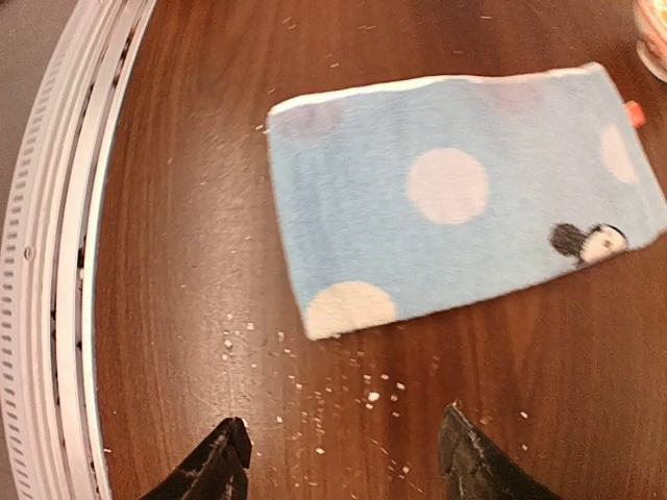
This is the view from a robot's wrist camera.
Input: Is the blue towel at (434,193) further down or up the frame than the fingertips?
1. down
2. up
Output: 2. up
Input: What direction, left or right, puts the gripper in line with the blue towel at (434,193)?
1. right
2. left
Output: 1. right
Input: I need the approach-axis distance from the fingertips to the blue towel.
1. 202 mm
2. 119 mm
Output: 2. 119 mm
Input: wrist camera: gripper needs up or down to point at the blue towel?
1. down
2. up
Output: 2. up
